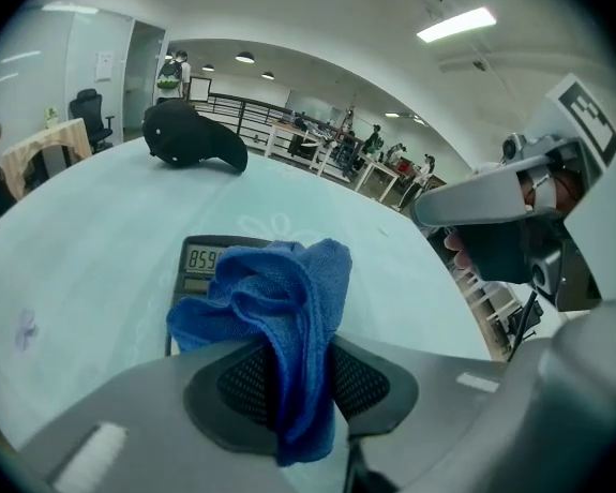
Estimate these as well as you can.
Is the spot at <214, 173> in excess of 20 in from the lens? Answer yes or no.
no

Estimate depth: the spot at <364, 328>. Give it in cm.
approximately 18.9 cm

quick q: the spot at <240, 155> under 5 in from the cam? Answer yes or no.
no

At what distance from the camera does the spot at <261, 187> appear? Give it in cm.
approximately 35.2 cm

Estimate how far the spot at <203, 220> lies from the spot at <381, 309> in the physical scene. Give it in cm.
approximately 30.0 cm

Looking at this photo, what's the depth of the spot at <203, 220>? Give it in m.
approximately 0.211 m

